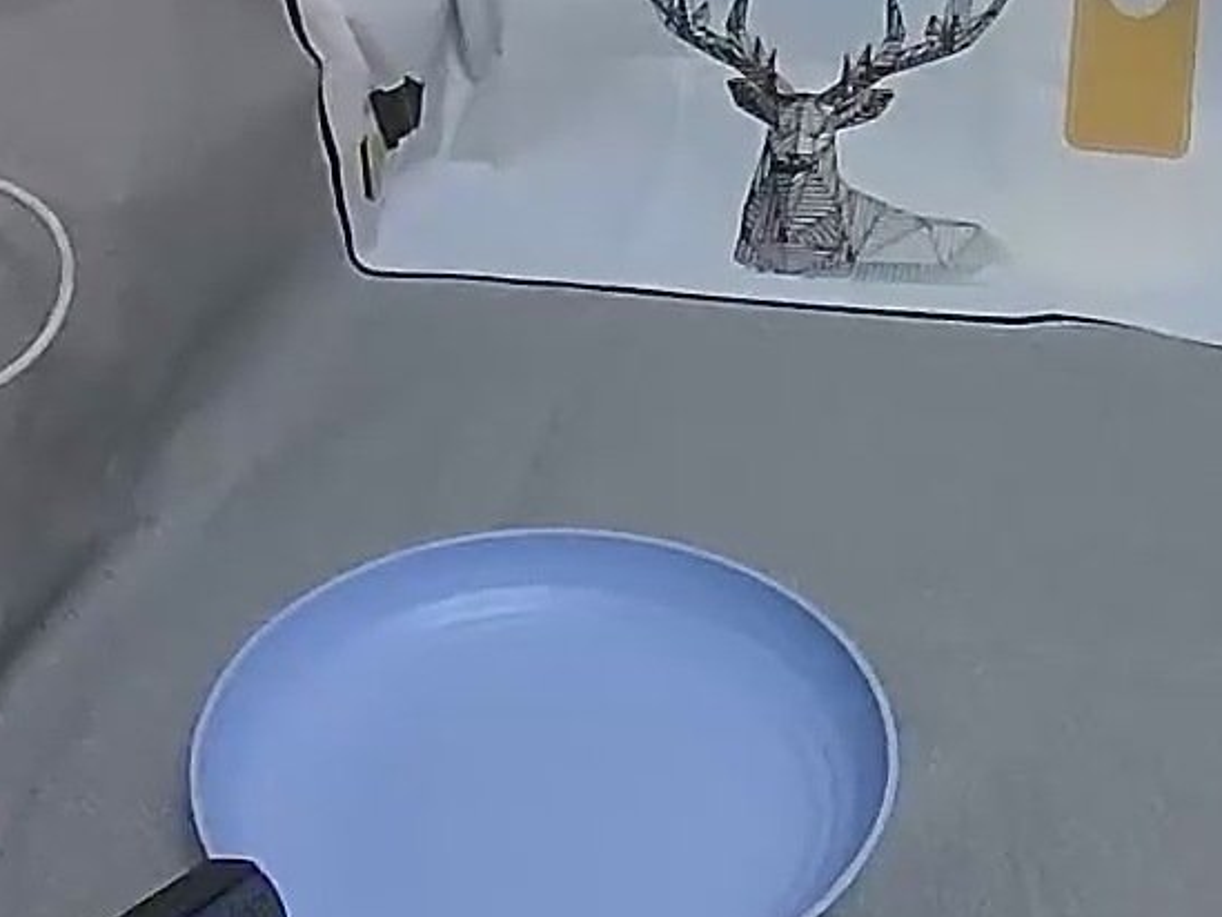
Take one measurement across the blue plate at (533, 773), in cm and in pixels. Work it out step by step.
Actual size ≈ 20.0 cm
Opposite edges: (190, 779), (893, 779)
Size in the image = 893 - 190 = 703 px
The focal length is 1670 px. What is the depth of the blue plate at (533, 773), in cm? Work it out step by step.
Depth = focal length · actual size / size in the image = 1670 · 20.0 / 703 = 47.5 cm
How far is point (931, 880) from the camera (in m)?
0.459
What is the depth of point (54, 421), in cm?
50.5
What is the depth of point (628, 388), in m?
0.678
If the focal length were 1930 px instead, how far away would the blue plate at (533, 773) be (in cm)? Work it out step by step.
Depth = focal length · actual size / size in the image = 1930 · 20.0 / 703 = 54.9 cm
